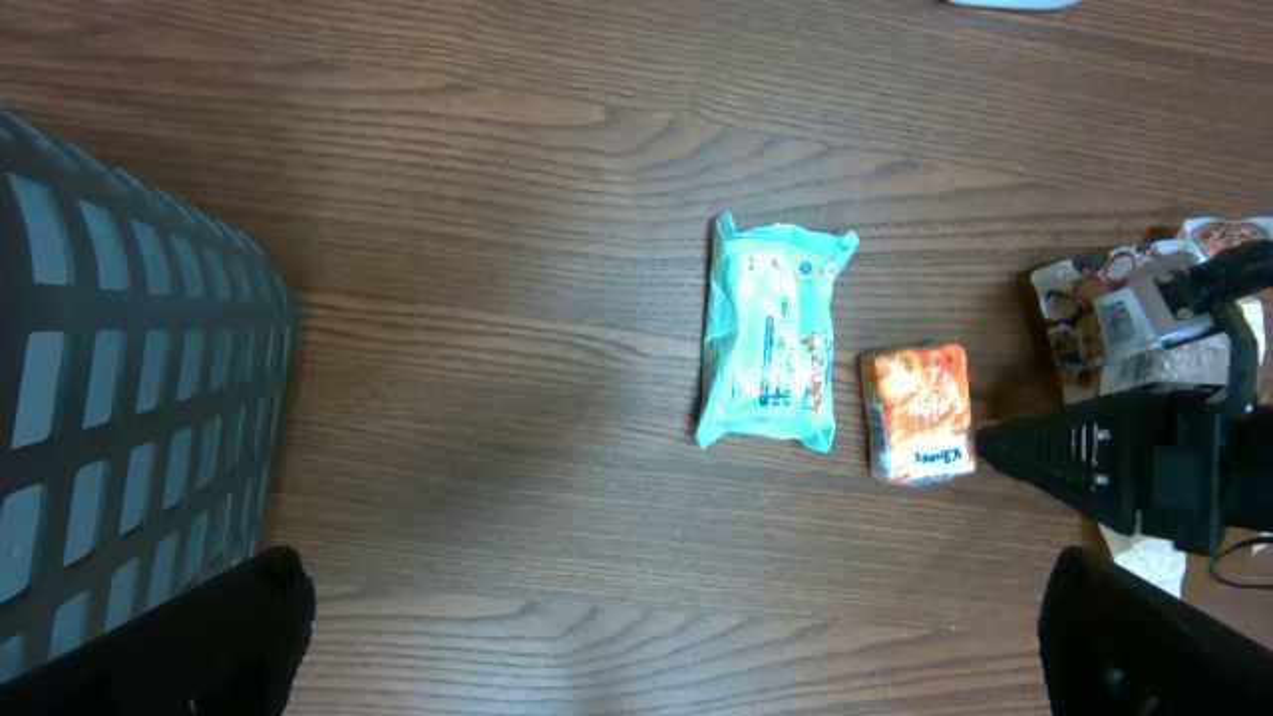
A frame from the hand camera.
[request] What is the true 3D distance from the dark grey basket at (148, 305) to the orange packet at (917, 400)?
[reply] 0.344 meters
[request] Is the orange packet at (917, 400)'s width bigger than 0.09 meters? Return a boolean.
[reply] false
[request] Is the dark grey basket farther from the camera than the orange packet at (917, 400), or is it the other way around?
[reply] the orange packet
